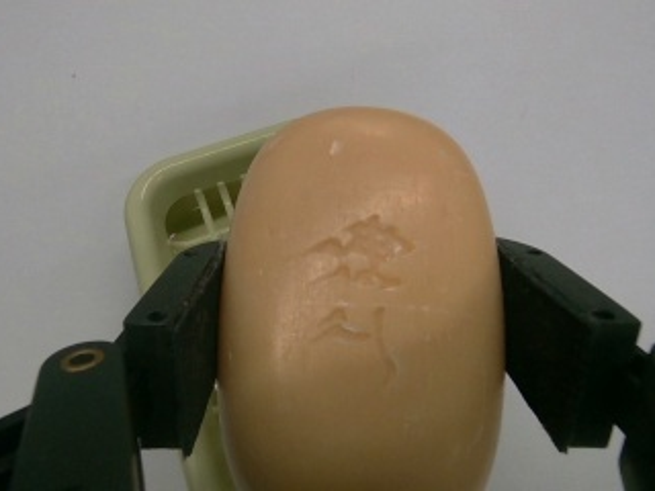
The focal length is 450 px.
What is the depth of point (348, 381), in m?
0.071
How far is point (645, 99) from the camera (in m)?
0.201
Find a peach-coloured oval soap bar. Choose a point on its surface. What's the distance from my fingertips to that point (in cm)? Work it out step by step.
Where the fingertips would meet: pixel (347, 275), depth ≈ 11.4 cm
Peach-coloured oval soap bar: pixel (361, 356), depth ≈ 7.1 cm
Forward = object depth - fingertip depth = 7.1 - 11.4 = -4.3 cm
Right of the fingertips ≈ -0.1 cm
Down from the fingertips ≈ 1.0 cm
Straight-line distance = √(forward² + right² + down²) = √((-4.3)² + (-0.1)² + 1.0²) = 4.4 cm
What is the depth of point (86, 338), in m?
0.161
